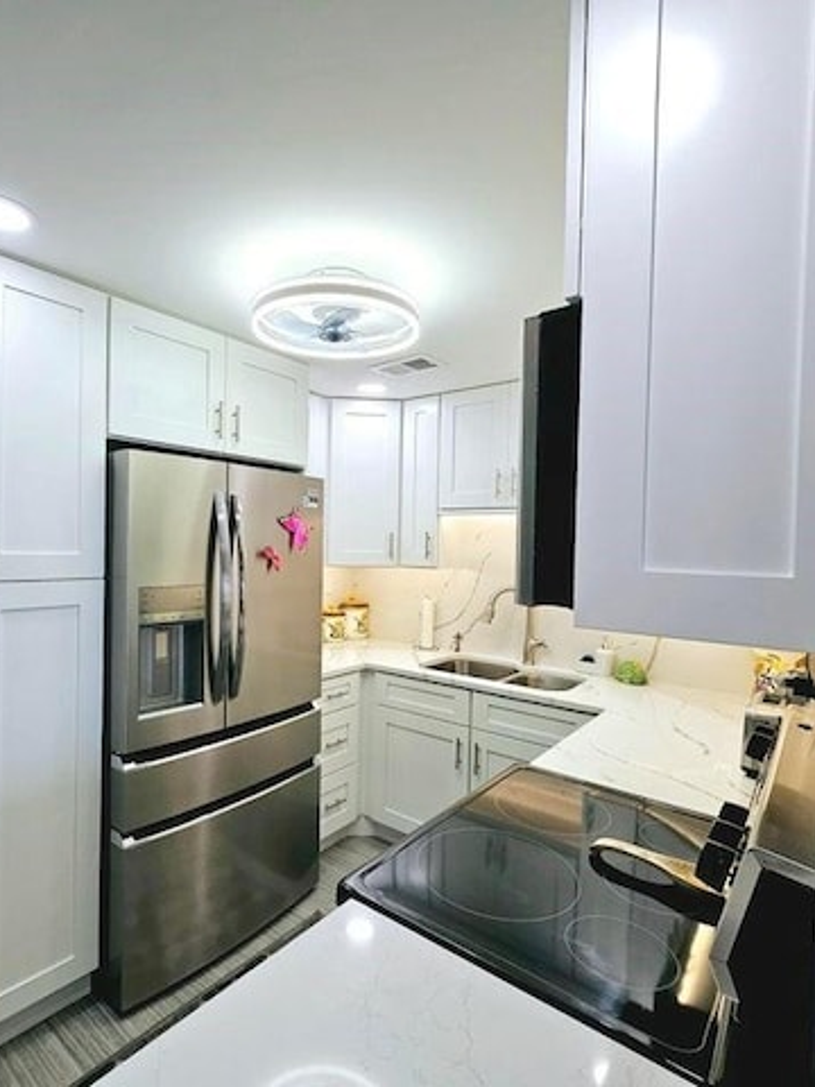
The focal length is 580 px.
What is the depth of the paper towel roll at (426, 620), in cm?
334.4
